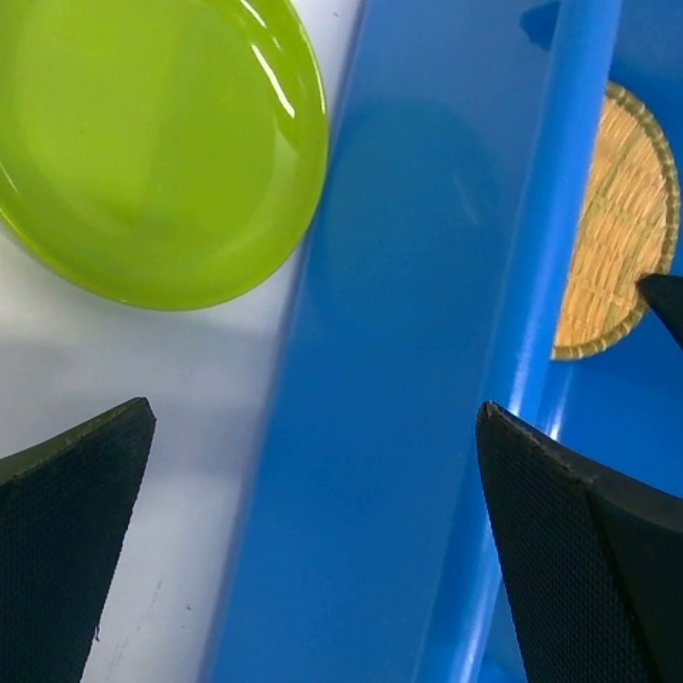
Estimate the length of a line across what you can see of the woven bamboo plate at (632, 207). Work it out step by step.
Physical span ≈ 15.4 cm
Edges: (602, 351), (651, 115)
Apparent span = √((651 − 602)² + (351 − 115)²) = 241 px
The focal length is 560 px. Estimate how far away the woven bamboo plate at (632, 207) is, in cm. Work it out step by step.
Distance from the camera = focal length × physical span ÷ apparent span = 560 × 15.4 ÷ 241 = 35.8 cm
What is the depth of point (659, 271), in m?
0.38
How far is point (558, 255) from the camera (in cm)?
16.0
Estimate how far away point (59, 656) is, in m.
0.10
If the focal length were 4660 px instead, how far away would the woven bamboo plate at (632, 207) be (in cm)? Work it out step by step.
Distance from the camera = focal length × physical span ÷ apparent span = 4660 × 15.4 ÷ 241 = 297.8 cm
